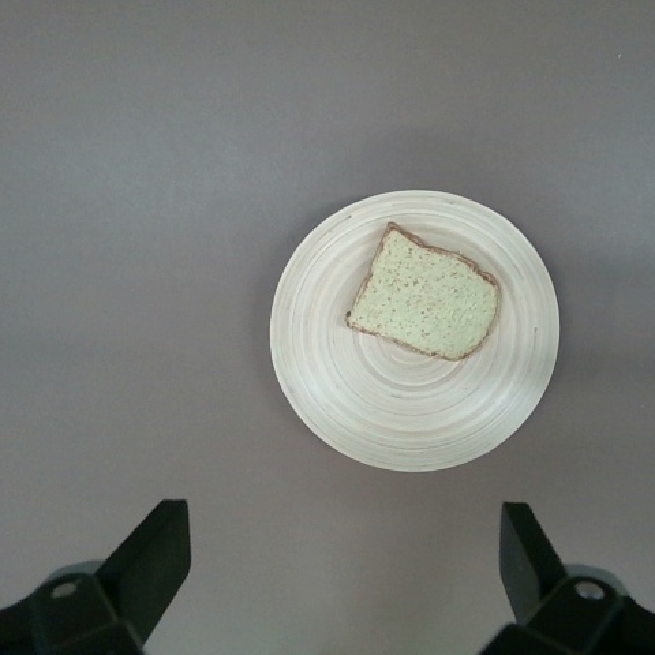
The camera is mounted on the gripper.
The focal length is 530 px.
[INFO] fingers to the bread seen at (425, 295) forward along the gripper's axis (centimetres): 39.5
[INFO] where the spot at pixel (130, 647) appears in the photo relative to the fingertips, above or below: below
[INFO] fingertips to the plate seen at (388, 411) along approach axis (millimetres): 425
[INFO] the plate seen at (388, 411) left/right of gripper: right
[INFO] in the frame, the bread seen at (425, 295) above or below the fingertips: above
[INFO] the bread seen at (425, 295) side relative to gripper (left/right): right
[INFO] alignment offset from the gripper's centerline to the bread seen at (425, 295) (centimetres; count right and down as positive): [5.8, -6.7]
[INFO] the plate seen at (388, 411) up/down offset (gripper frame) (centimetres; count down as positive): 6.3
